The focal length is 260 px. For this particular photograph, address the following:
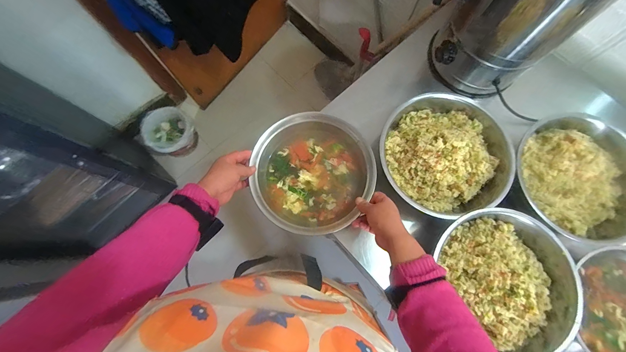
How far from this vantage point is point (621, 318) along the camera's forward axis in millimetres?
544

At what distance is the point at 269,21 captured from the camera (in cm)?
156.8

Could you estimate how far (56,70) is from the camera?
1049mm

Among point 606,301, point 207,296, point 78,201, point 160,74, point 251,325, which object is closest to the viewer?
point 251,325

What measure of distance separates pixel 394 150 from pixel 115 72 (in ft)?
4.49

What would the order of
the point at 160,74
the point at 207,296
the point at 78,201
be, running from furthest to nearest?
the point at 160,74, the point at 78,201, the point at 207,296

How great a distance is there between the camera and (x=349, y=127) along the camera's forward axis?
23.21 inches

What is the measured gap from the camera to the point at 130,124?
147.4 cm

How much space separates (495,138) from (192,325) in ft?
2.25

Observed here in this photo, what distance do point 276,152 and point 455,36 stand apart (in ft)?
1.67

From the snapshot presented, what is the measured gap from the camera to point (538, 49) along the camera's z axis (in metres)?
0.56

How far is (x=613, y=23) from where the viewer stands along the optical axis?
60.1 centimetres

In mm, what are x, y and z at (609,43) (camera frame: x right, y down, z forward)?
(704, -315, 629)

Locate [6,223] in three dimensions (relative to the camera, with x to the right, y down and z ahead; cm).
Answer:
(-110.1, 16.9, 95.2)

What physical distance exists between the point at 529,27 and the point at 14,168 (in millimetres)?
1492

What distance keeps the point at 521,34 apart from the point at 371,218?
1.616 ft

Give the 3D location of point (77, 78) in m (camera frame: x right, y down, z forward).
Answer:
(-1.008, -0.419, 1.135)

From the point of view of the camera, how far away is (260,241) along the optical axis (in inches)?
56.54

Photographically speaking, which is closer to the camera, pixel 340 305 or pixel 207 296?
pixel 207 296

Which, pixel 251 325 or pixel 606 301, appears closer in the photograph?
pixel 251 325

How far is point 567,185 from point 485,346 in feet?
1.51

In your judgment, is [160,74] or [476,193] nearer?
[476,193]

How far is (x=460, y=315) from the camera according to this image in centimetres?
33.4
